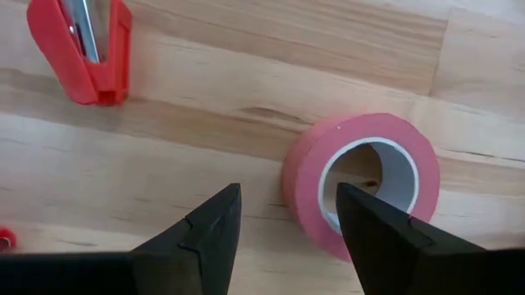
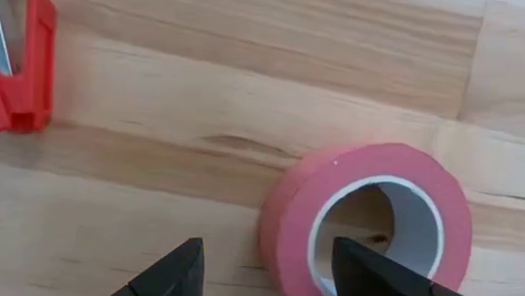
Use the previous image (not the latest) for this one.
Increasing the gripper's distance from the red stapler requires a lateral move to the right.
